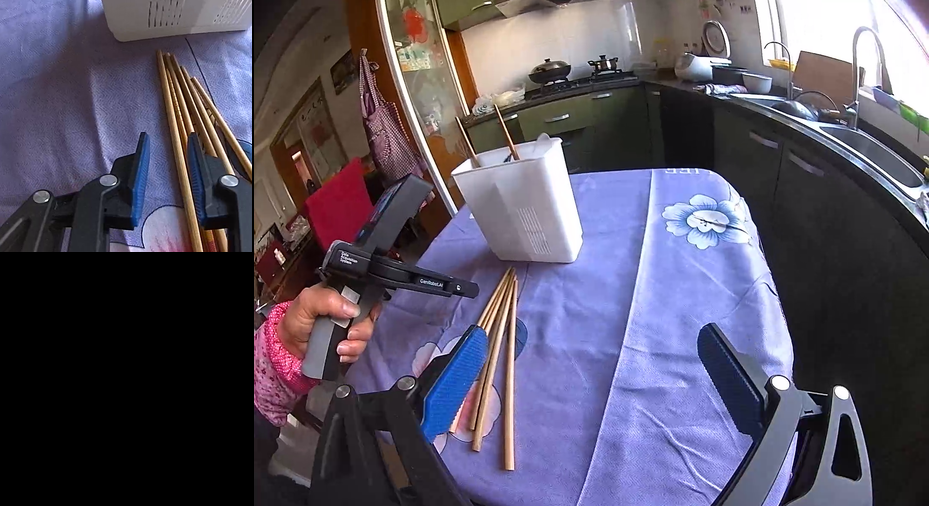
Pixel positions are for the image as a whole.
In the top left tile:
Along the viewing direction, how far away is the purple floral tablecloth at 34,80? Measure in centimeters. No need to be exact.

Depth: 18 cm.

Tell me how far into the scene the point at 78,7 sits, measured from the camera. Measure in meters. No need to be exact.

Roughly 0.18 m.

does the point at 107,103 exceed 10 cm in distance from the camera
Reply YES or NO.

YES

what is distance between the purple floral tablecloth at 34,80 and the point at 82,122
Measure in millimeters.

Estimated: 57 mm.

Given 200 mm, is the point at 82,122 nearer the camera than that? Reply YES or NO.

YES

